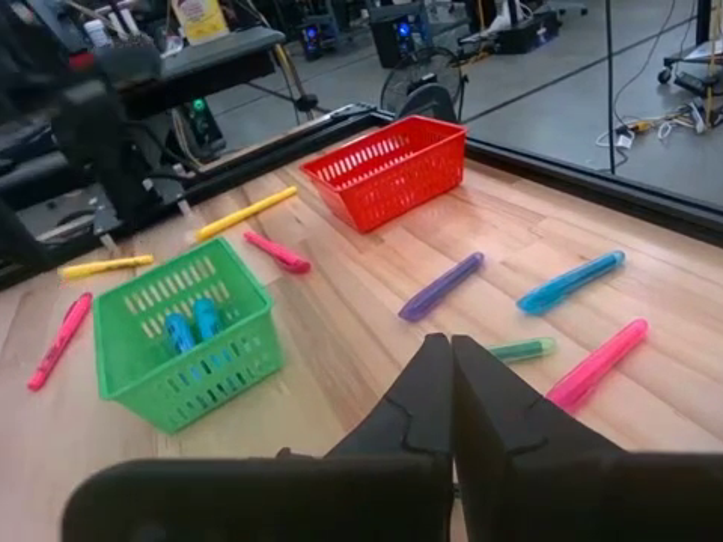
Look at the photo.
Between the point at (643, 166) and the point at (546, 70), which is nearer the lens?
The point at (643, 166)

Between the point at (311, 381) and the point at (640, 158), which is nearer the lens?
The point at (311, 381)

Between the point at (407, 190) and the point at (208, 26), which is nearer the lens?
The point at (407, 190)

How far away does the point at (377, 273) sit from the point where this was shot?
About 0.4 m

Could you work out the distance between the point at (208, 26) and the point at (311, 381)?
About 1.3 m

